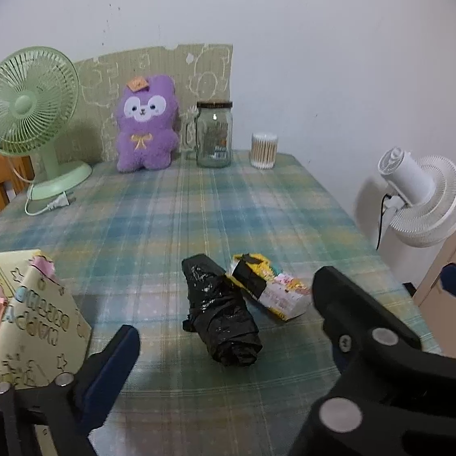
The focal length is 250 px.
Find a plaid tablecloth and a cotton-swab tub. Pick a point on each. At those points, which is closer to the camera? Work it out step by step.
Plaid tablecloth: pixel (167, 226), depth ≈ 33.0 cm
Cotton-swab tub: pixel (265, 150), depth ≈ 48.5 cm
Compare the depths: 33.0 < 48.5
Closer to the camera: plaid tablecloth
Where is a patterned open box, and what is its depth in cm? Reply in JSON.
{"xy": [41, 311], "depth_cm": 12.3}
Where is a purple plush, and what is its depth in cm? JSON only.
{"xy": [147, 125], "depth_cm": 43.2}
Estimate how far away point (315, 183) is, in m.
0.469
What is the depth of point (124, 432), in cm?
13.7
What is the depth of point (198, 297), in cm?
20.4
